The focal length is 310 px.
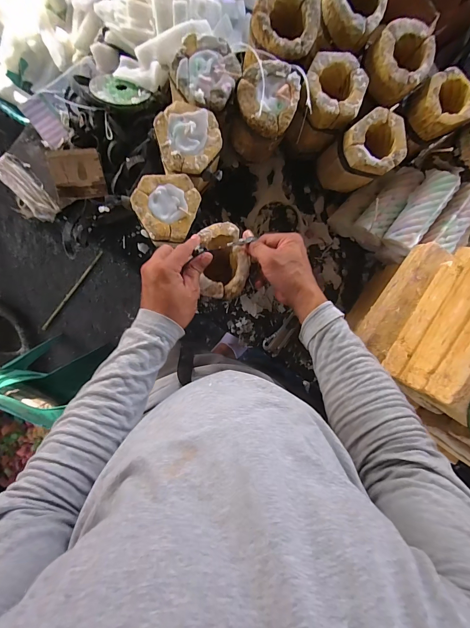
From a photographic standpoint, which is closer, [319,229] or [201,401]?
[201,401]

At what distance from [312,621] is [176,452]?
144mm

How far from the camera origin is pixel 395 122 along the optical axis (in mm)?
456

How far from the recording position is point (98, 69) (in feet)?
1.668

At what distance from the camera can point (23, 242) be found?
3.887 feet

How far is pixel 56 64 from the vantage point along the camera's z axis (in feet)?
1.701

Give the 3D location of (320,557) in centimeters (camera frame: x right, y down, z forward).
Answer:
(5.1, 14.5, 18.6)

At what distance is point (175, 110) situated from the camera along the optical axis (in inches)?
16.46

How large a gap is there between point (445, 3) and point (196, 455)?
5.408ft

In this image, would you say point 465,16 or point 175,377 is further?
point 465,16

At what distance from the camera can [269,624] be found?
157mm

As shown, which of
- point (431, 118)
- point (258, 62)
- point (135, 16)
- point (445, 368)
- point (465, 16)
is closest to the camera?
point (445, 368)

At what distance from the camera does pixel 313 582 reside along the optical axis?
0.563 feet

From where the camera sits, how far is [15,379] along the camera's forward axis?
0.723m

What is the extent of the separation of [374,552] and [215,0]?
0.746m

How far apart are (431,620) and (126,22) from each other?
2.572ft

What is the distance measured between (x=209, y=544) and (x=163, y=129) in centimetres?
46.2

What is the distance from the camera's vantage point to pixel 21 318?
118.8cm

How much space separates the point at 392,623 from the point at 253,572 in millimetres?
72

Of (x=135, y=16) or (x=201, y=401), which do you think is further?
(x=135, y=16)

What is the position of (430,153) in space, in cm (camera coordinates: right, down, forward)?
(33.1, -27.1, 52.3)

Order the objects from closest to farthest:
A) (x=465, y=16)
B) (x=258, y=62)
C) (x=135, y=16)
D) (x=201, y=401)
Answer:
1. (x=201, y=401)
2. (x=258, y=62)
3. (x=135, y=16)
4. (x=465, y=16)

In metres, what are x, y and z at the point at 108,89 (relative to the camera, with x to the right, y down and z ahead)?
(-0.202, -0.359, 0.489)
